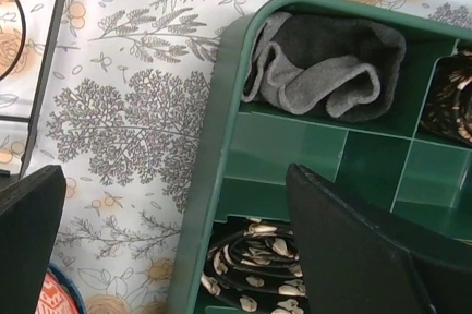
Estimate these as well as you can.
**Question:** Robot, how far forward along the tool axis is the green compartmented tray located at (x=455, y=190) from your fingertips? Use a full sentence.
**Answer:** To be level with the green compartmented tray located at (x=455, y=190), the gripper must still advance 9 cm.

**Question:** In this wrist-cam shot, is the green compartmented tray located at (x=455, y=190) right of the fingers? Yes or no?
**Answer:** Yes

